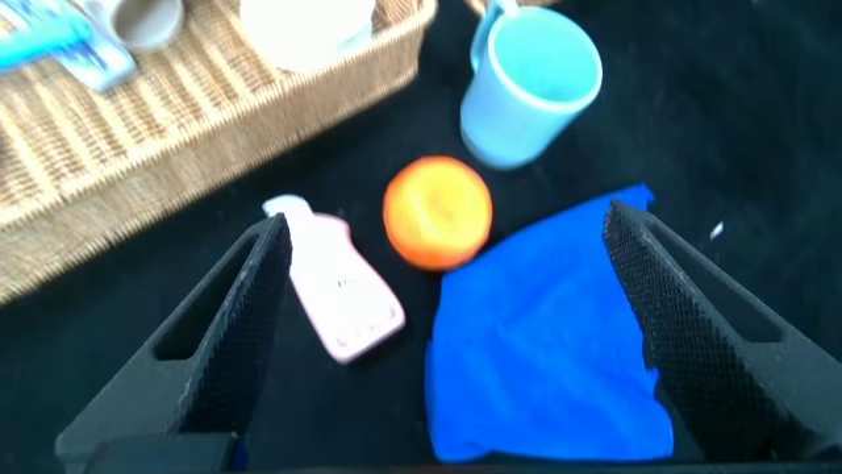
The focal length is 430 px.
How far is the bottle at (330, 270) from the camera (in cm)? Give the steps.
True span ~ 11.6 cm
Edges: (288, 195), (374, 346)
Span in the image = sqrt((374 - 288)**2 + (346 - 195)**2) = 174 px
Depth = focal length * true span / span in the image = 430 * 11.6 / 174 = 28.7 cm
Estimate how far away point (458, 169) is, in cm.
28.1
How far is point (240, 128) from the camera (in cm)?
26.5
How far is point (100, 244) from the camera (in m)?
0.270
